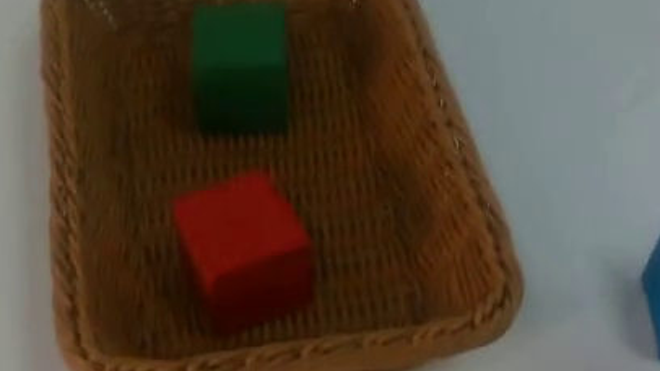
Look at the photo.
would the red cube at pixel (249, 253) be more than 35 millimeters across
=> Yes.
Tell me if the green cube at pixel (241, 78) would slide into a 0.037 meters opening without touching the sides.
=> No.
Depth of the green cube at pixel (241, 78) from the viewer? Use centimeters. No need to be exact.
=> 51 centimeters.
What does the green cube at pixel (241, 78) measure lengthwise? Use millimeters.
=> 68 millimeters.
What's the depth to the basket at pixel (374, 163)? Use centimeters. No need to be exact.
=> 53 centimeters.
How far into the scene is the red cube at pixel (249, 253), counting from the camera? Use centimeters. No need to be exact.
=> 44 centimeters.
